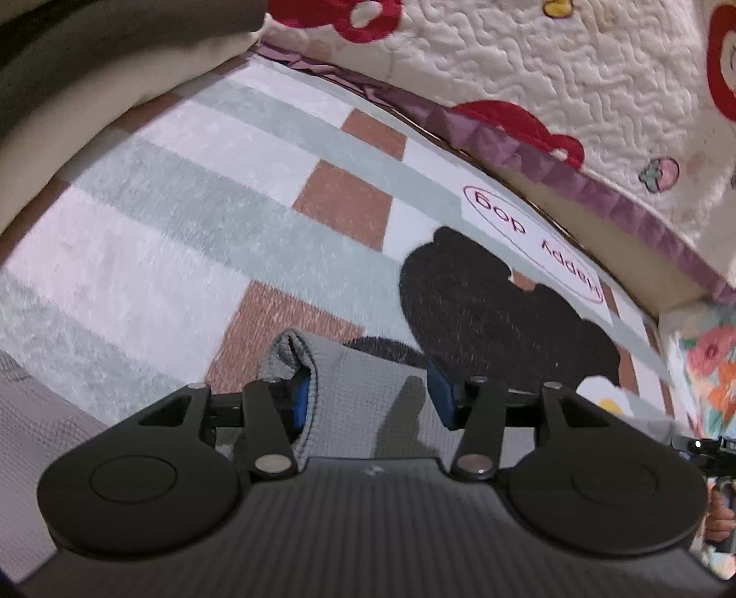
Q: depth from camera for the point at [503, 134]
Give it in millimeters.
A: approx. 382 millimeters
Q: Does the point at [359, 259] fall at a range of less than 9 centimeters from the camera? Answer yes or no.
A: no
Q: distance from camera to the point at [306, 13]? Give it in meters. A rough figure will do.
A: approx. 0.30 meters
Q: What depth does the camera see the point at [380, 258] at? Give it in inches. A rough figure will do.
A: approx. 9 inches
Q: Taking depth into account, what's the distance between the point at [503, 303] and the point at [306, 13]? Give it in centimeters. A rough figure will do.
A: approx. 38 centimeters
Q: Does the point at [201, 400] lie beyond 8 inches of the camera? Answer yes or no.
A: no
